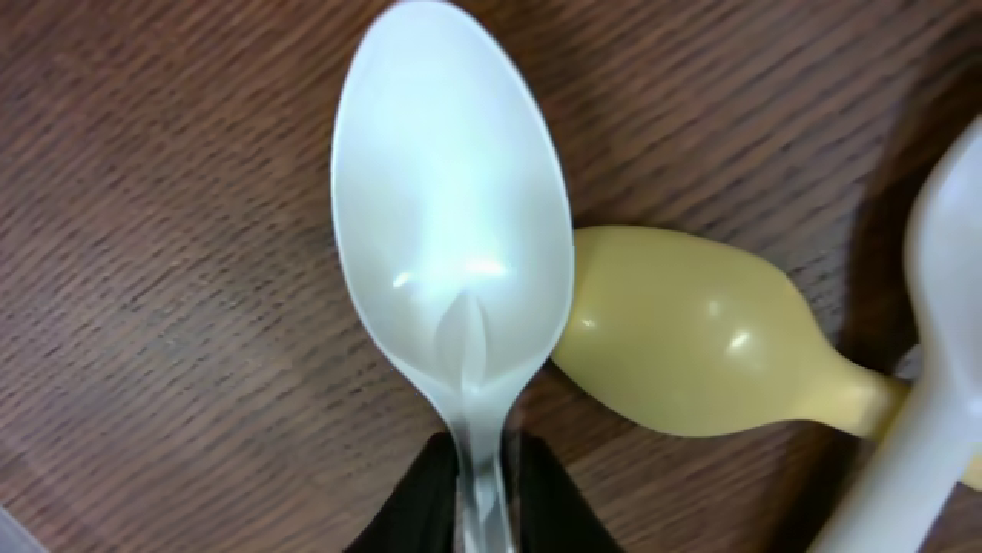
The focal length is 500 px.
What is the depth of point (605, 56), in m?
0.08
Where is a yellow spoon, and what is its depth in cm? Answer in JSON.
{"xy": [694, 346], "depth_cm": 8.2}
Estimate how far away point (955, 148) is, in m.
0.08
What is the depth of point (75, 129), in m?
0.09
